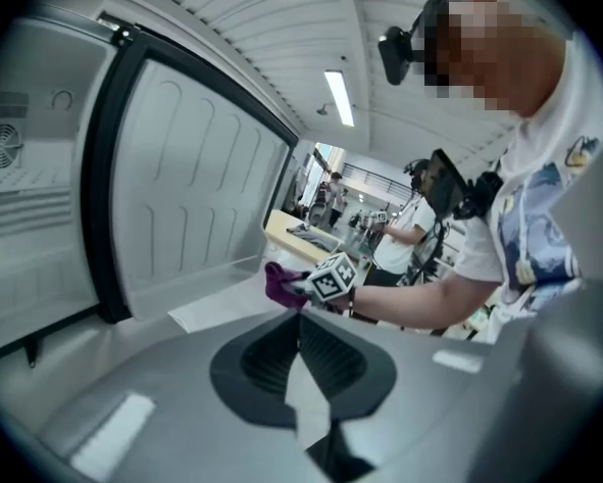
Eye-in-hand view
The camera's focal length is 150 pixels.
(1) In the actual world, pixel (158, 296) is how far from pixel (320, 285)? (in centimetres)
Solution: About 32.7 cm.
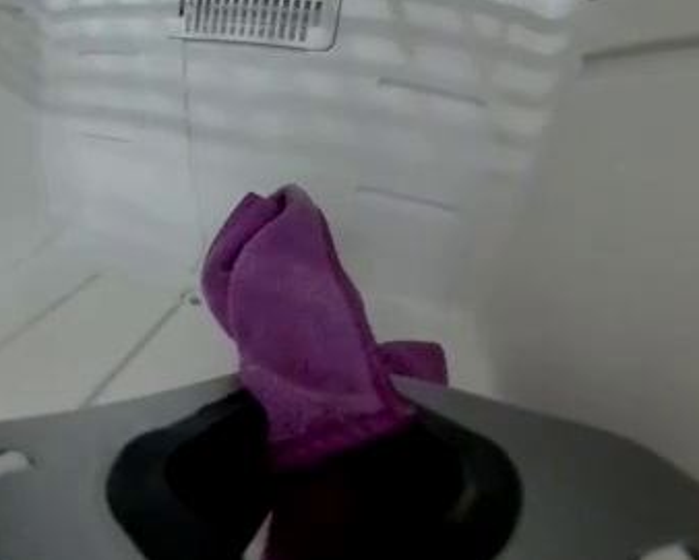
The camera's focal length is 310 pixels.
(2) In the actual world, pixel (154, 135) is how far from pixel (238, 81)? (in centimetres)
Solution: About 6.7 cm.
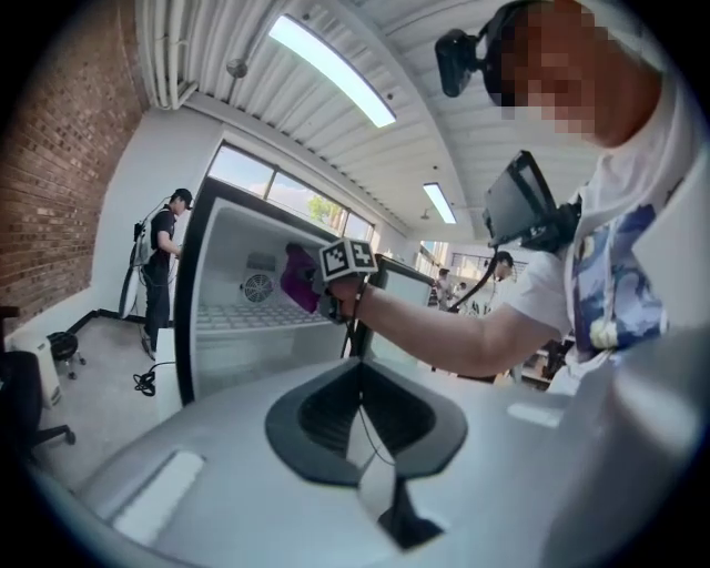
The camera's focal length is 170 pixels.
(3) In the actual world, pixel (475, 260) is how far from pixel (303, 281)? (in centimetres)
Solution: About 438.1 cm.
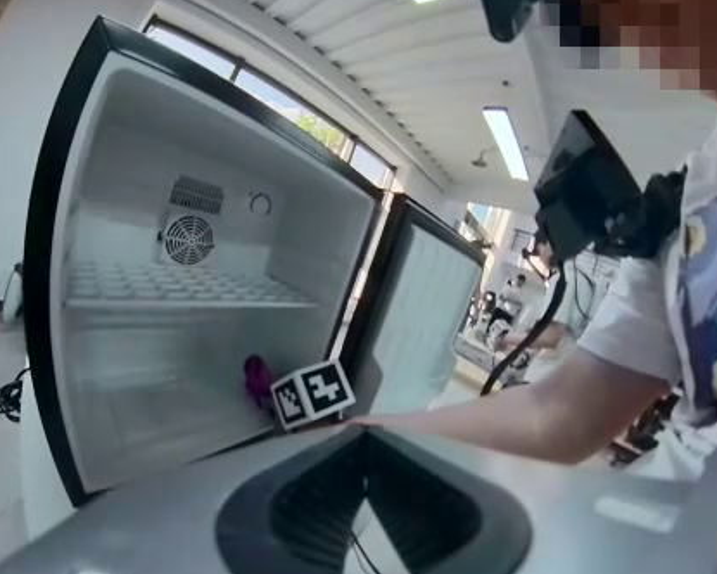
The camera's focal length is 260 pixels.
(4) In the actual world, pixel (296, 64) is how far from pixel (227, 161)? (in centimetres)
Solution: About 247.2 cm.
